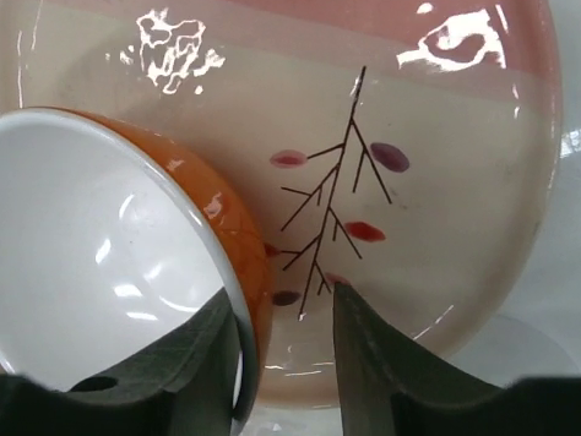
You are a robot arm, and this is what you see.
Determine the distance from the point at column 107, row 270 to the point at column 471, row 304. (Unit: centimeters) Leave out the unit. 13.0
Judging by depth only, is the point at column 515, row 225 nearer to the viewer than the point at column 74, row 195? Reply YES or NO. YES.
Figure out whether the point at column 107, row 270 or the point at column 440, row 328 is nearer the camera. point at column 440, row 328
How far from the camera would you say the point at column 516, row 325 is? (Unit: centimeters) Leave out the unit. 18.4
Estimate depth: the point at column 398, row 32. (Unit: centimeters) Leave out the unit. 13.3
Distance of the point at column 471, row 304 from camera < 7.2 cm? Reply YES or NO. NO.
